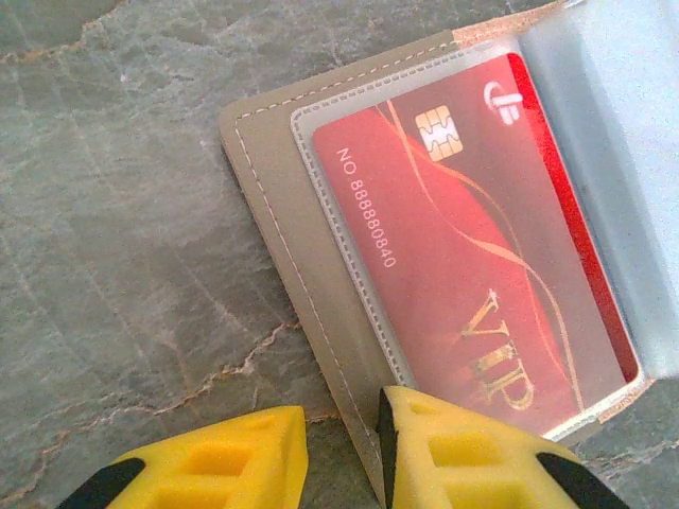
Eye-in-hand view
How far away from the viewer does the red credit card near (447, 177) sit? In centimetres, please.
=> 9.3 centimetres
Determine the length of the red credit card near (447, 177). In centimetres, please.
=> 8.5 centimetres
